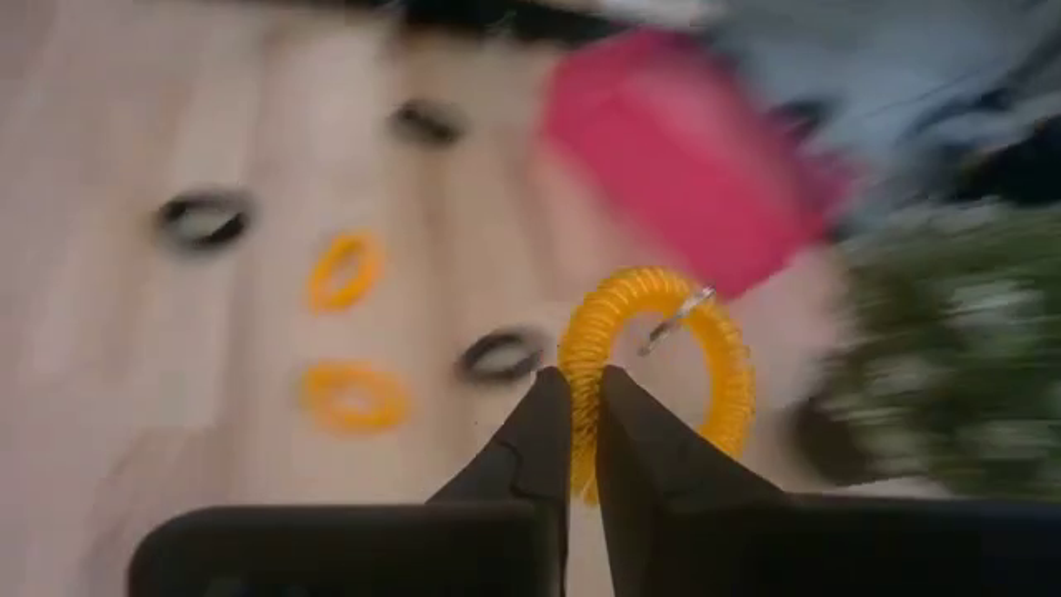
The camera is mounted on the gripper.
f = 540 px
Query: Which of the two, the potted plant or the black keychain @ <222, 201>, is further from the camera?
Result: black keychain
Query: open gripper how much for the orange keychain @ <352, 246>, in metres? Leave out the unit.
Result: 0.037
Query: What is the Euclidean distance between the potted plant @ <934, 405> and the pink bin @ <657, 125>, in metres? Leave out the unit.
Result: 0.404
